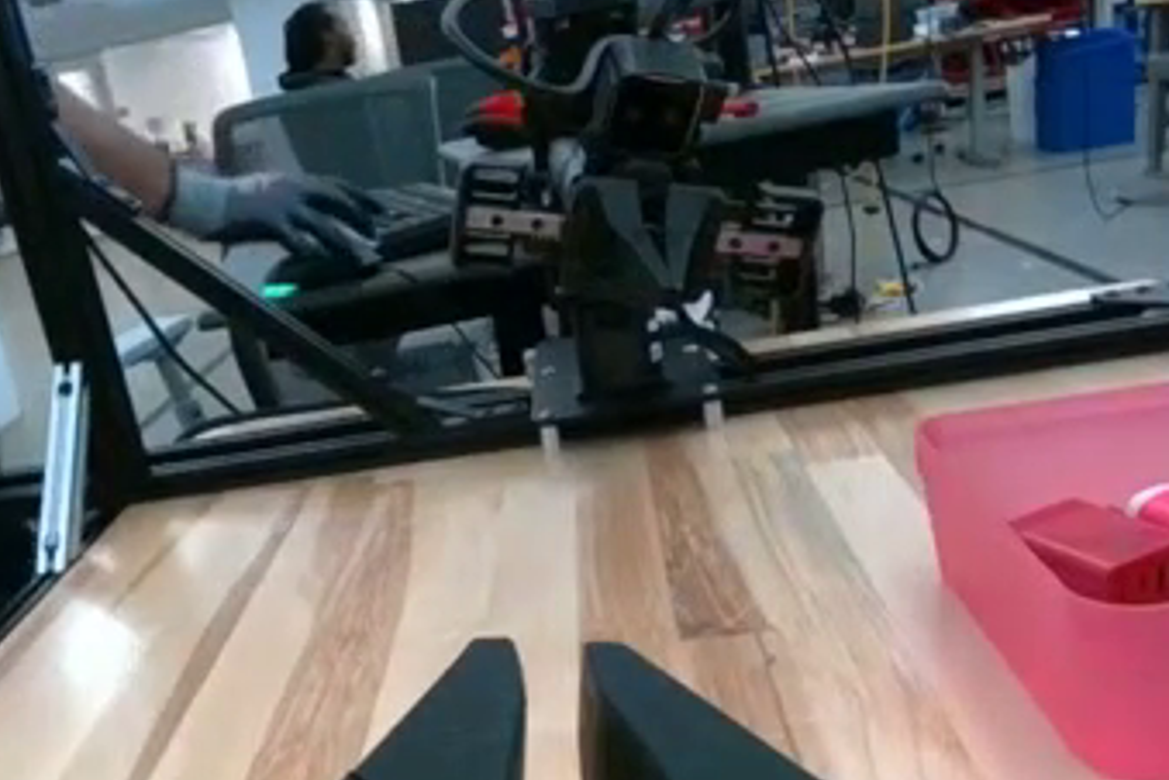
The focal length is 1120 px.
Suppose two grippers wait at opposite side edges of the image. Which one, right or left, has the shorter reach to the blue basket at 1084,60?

Right.

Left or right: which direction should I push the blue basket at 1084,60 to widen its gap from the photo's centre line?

Right.

